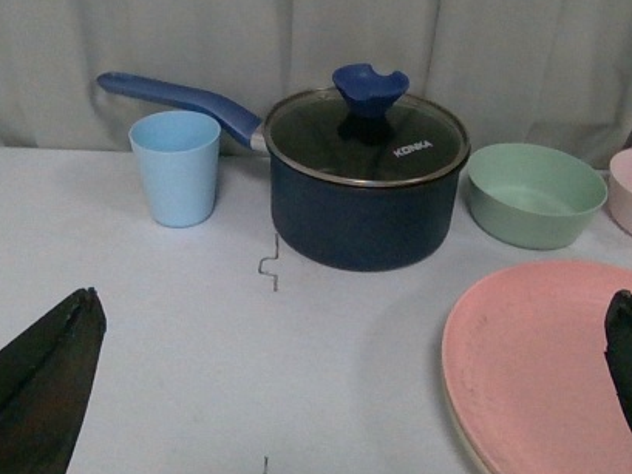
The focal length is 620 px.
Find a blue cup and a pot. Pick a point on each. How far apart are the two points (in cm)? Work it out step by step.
Blue cup: at (184, 167), depth ≈ 50.6 cm
Pot: at (332, 203), depth ≈ 46.6 cm
Difference across the image ≈ 12.1 cm
Depth difference = 50.6 - 46.6 = 4.0 cm
Distance = √(difference across the image² + depth difference²) = √(12.1² + 4.0²) = 12.7 cm
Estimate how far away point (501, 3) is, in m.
0.53
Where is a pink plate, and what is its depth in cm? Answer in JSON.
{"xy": [538, 414], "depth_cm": 37.5}
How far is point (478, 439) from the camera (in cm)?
34.7
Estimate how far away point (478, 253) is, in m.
0.53
